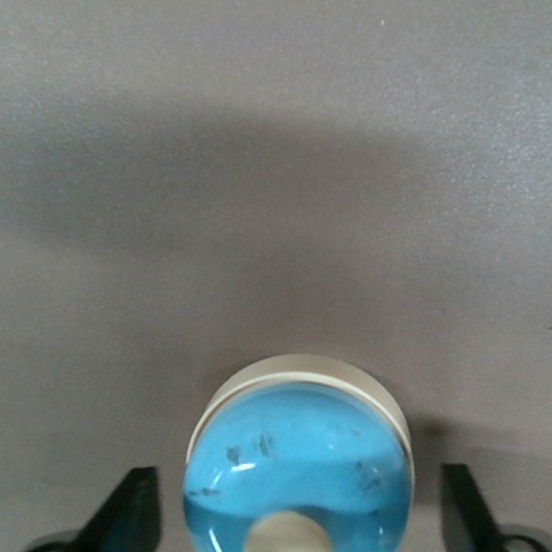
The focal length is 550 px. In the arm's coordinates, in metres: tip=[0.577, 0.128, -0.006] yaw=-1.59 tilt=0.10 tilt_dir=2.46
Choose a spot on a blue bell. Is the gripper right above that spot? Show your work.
Blue bell: pixel (298, 508)
Spot straight below the gripper: (299, 481)
Gap right in the picture ~ 0.005 m
Gap up in the picture ~ 0.017 m (measured in the arm's xy plane; from this camera angle, the point appears below the landing spot)
Picture right, in the arm's axes = (cos(yaw), sin(yaw)) = (cos(-1.59), sin(-1.59)) = (-0.019, -1.000)
Picture up, in the arm's axes = (-sin(yaw), cos(yaw)) = (1.000, -0.019)
Move = gap right * picture right + gap up * picture up = 0.005 * (-0.019, -1.000) + 0.017 * (1.000, -0.019) = (0.017, -0.005) m
New position = tip + move = (0.577, 0.128) + (0.017, -0.005) = (0.594, 0.123) m
Distance to move = sqrt(0.017**2 + (-0.005)**2) = 0.018 m
Lined up (within 0.02 m)? 0.018 < 0.02, so yes
